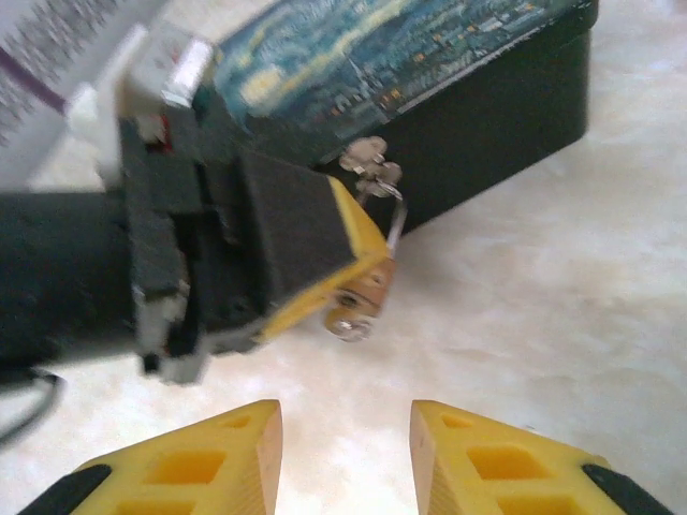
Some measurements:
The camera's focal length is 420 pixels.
**Question:** From where this photo was taken, how far away is the spot at pixel (502, 274)? Measure in inches. Leave out the unit.
**Answer:** 8.8

**Question:** Does the spot at pixel (224, 121) lie farther from the camera than the spot at pixel (545, 408)? Yes or no?
**Answer:** yes

**Question:** Work out how far the spot at pixel (177, 58) is from the camera's viewpoint. Measure in inches. Leave out the unit.
**Answer:** 6.6

